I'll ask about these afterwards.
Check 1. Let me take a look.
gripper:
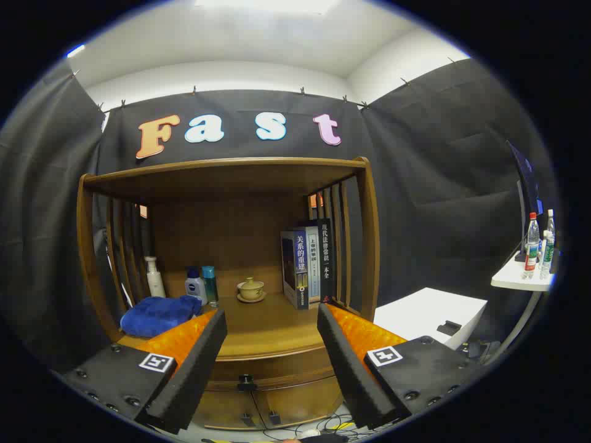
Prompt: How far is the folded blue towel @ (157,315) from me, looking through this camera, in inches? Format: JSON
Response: {"estimate_in": 13.2}

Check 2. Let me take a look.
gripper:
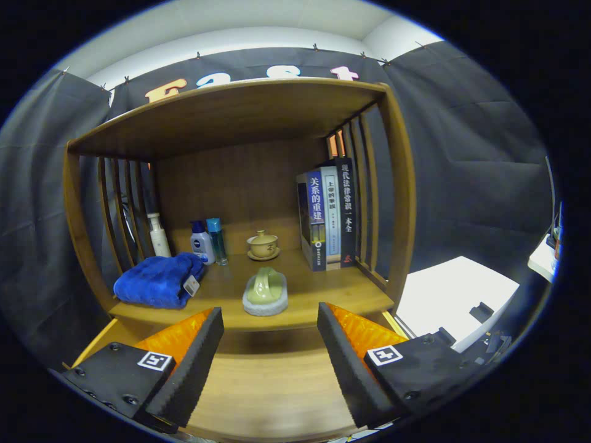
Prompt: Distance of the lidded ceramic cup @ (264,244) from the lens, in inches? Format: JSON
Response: {"estimate_in": 20.9}

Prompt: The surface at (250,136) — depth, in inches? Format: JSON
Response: {"estimate_in": 19.8}

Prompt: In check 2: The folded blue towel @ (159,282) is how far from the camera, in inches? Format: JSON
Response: {"estimate_in": 12.0}

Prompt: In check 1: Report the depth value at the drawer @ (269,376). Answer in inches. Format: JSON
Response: {"estimate_in": 12.9}

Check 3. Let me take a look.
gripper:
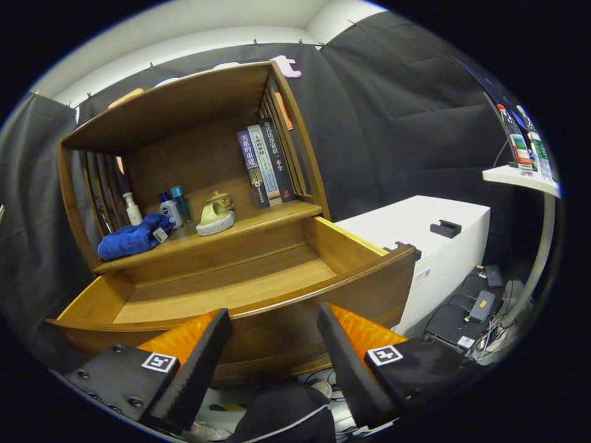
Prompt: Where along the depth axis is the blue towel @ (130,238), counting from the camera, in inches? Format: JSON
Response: {"estimate_in": 13.2}

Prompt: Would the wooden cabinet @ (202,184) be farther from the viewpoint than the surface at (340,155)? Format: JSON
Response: {"estimate": false}

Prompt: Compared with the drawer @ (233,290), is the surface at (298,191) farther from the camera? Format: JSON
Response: {"estimate": true}

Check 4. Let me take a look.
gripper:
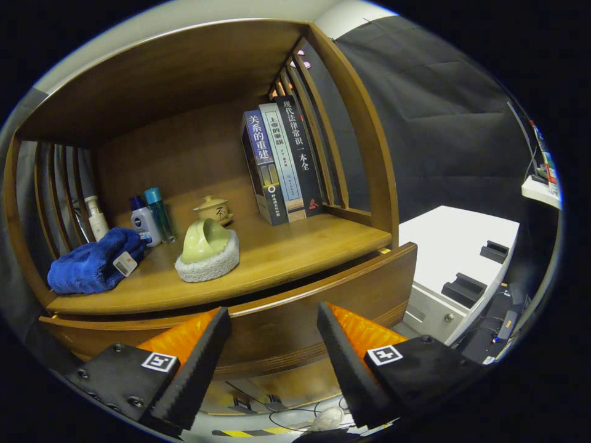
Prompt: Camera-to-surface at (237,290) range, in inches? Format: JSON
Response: {"estimate_in": 7.0}

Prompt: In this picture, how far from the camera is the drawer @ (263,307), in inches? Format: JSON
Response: {"estimate_in": 5.3}

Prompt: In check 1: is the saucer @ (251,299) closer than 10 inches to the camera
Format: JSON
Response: {"estimate": false}

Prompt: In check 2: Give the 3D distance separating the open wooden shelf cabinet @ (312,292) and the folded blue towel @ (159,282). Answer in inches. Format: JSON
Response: {"estimate_in": 11.8}

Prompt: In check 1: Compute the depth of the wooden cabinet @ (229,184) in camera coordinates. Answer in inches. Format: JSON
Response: {"estimate_in": 18.7}

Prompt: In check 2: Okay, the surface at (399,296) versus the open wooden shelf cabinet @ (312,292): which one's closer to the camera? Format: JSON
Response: {"estimate": "surface at (399,296)"}

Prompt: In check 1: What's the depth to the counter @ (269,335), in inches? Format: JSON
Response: {"estimate_in": 15.2}

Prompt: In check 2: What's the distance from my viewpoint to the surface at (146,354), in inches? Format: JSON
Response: {"estimate_in": 2.0}

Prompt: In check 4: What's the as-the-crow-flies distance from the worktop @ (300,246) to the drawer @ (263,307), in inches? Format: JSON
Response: {"estimate_in": 5.0}

